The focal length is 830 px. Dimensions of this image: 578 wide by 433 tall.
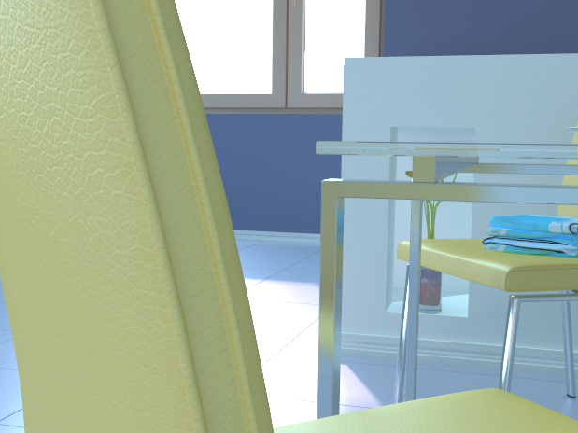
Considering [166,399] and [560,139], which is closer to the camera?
[166,399]

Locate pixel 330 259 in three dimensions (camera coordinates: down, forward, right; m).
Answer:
(0.04, 0.78, 0.04)

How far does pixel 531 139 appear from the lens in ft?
6.83

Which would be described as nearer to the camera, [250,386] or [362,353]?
[250,386]

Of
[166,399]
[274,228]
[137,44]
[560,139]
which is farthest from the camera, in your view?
[274,228]

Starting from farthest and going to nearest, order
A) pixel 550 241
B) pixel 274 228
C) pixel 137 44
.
1. pixel 274 228
2. pixel 550 241
3. pixel 137 44

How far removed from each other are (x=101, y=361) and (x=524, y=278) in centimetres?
124

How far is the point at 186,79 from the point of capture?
204mm

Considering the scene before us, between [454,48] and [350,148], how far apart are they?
3695 mm

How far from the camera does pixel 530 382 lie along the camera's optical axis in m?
2.04

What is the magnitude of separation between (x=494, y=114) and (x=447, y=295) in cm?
61

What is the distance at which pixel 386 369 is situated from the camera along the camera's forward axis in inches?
83.9

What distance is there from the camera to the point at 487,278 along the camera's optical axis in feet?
4.70

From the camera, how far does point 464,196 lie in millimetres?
740

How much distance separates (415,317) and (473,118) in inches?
34.2

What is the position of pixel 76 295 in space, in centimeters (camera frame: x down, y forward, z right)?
(2, 25, -6)

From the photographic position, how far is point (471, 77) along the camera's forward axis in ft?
6.93

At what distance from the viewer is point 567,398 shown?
192 cm

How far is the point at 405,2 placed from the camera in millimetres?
4299

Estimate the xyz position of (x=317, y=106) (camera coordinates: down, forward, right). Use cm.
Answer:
(-59, 452, 16)

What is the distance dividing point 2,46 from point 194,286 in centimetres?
9

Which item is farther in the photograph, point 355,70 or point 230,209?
point 230,209

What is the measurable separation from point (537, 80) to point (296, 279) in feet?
5.30
